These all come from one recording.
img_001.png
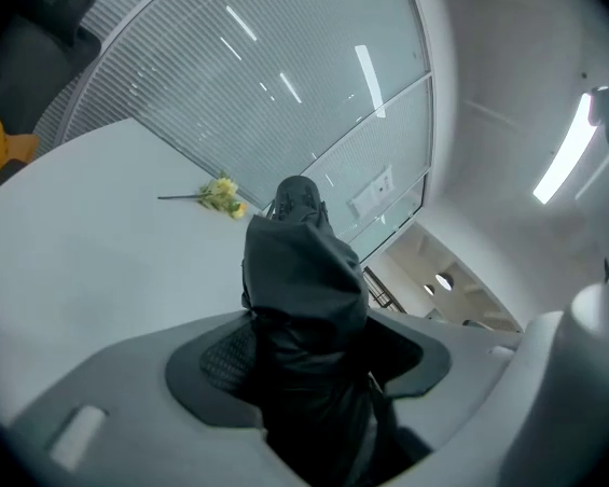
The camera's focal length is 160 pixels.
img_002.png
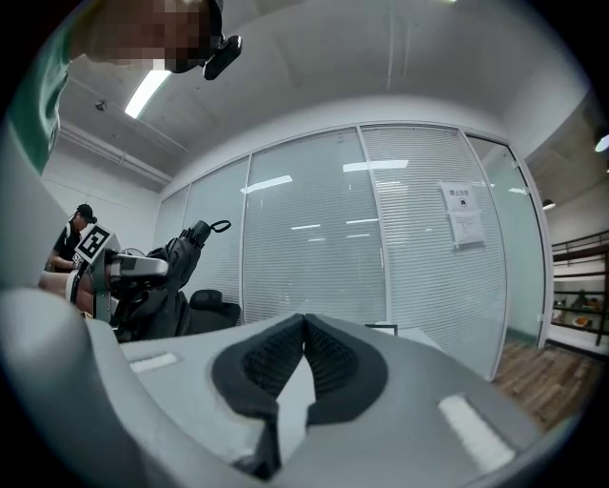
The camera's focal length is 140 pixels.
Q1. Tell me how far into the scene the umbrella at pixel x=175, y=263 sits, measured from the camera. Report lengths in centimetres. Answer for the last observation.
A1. In camera coordinates, the umbrella at pixel x=175, y=263 has a depth of 17.4 centimetres.

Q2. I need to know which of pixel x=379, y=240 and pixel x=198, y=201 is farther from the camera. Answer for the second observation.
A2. Of pixel x=379, y=240 and pixel x=198, y=201, the more remote from the camera is pixel x=198, y=201.

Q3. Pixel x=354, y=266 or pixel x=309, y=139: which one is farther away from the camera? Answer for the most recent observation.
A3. Comparing pixel x=309, y=139 and pixel x=354, y=266, the more distant object is pixel x=309, y=139.

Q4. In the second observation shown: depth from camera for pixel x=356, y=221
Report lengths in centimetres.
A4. Looking through the camera, pixel x=356, y=221 is about 94.6 centimetres away.

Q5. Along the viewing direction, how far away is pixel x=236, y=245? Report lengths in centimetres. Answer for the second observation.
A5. Measured from the camera, pixel x=236, y=245 is 119.6 centimetres away.

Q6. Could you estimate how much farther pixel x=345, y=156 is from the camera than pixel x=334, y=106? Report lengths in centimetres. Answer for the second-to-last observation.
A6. The depth offset of pixel x=345, y=156 relative to pixel x=334, y=106 is 27.2 centimetres.

